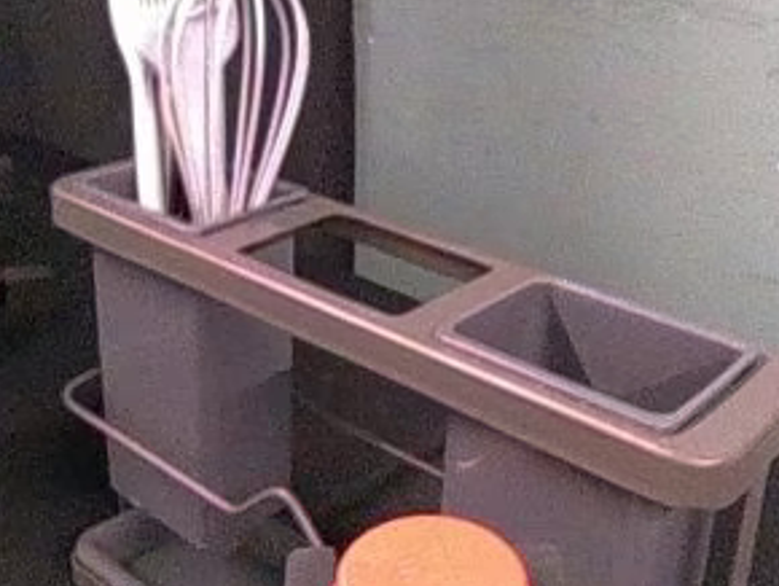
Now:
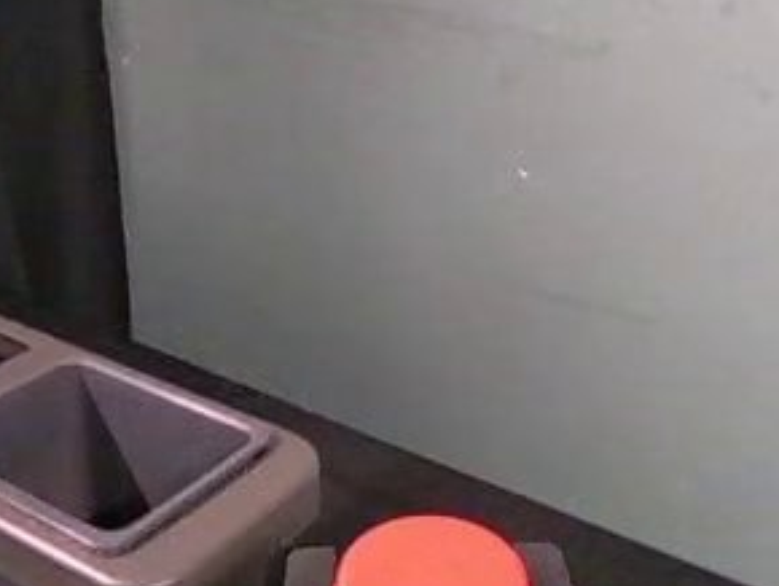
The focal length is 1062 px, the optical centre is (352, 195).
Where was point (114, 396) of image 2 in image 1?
[583, 312]
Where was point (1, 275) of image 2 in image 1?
hidden
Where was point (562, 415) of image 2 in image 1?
out of view
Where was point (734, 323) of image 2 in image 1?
out of view
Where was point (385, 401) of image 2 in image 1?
hidden
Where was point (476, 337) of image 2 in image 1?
[716, 326]
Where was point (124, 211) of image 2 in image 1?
[358, 185]
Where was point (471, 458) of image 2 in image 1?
hidden
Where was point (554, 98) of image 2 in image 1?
out of view
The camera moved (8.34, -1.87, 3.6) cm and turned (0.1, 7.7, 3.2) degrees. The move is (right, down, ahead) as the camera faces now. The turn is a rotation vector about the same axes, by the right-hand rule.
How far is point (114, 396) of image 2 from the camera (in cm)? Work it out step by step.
Match in image 1: (583, 312)
Lens distortion: small
Corrected for the turn = (583, 312) rotated by (-0.1, -7.7, -3.2) degrees = (443, 303)
Parallax in x = 443 - 114 = 329 px
Pixels from centre = 443 - 352 = 91 px
Depth = (focal length * move right - pixels from centre * move ahead) / parallax = (1062 * 8.34 - 91 * 3.6) / 329 = (8857.08 - 327.6) / 329 = 8529.48 / 329 = 25.9 cm
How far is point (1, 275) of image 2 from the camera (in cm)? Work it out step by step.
Match in image 1: hidden, so can't triangulate
Depth by eye: about 100.9 cm
